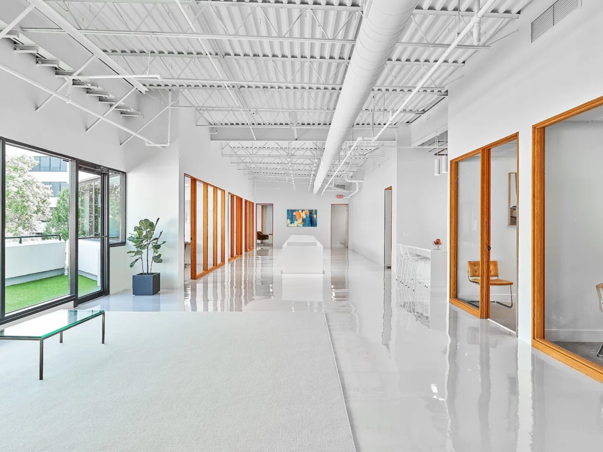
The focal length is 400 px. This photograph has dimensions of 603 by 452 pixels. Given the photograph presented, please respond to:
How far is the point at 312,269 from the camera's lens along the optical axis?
11.1m

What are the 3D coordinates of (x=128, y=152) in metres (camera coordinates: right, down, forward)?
(-3.62, -1.55, 8.32)

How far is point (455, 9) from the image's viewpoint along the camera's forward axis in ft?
16.5

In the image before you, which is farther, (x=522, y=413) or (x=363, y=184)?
(x=363, y=184)

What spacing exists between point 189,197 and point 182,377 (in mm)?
6476

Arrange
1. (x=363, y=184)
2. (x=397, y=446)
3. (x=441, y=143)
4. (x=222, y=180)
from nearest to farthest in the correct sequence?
(x=397, y=446), (x=441, y=143), (x=222, y=180), (x=363, y=184)

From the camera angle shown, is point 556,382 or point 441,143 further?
point 441,143

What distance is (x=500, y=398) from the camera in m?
3.26

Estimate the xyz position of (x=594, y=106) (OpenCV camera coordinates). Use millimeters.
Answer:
(2864, -1166, 3881)

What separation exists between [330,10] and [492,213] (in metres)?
3.75

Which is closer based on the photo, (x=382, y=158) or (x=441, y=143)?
(x=441, y=143)

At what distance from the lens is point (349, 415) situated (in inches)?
116

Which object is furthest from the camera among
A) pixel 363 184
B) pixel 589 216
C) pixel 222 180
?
pixel 363 184

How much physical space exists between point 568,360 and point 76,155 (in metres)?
7.40

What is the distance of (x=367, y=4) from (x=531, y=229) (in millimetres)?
3186

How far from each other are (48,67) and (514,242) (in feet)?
23.3

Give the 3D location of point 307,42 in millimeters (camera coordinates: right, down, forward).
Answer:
(74, -2439, 5262)

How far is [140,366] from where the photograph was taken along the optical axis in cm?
387

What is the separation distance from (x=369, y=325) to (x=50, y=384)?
12.4 ft

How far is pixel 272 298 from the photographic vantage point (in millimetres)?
7500

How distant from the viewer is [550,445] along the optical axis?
8.43 feet

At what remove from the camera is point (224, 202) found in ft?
45.8

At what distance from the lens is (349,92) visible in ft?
18.0
